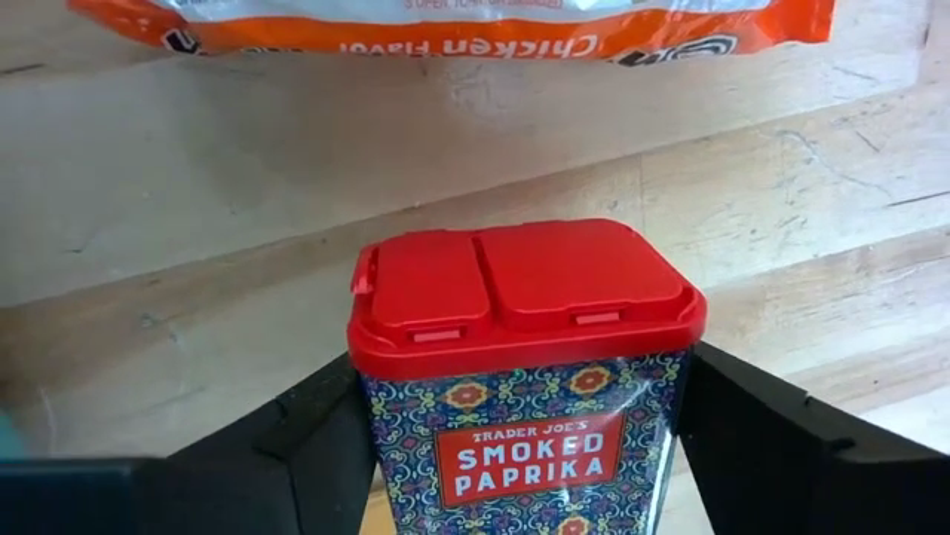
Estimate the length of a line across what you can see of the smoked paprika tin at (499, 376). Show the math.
True size ~ 5.7 cm
Endpoints: (361, 376), (685, 376)
Apparent size = 685 - 361 = 324 px
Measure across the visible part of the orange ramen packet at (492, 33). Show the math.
True size ~ 13.1 cm
Endpoints: (118, 33), (830, 33)
Apparent size = 830 - 118 = 712 px
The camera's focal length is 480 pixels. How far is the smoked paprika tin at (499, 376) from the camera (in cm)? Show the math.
Distance from the camera = focal length * true size / apparent size = 480 * 5.7 / 324 = 8.4 cm
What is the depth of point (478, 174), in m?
0.119
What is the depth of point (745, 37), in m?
0.092
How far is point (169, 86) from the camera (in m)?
0.100
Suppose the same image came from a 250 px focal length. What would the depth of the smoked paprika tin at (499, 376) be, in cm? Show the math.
Distance from the camera = focal length * true size / apparent size = 250 * 5.7 / 324 = 4.4 cm
